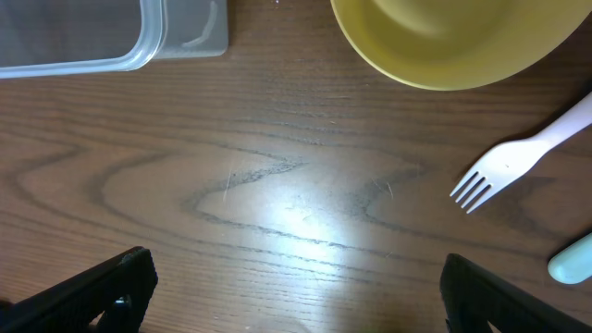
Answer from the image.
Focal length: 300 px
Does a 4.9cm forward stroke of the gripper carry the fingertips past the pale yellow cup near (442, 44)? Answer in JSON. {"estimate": false}
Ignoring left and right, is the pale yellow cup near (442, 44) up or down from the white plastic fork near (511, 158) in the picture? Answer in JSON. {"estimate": "up"}
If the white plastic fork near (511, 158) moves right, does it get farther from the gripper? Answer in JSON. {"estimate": true}
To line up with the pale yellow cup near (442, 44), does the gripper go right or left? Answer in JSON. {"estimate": "right"}
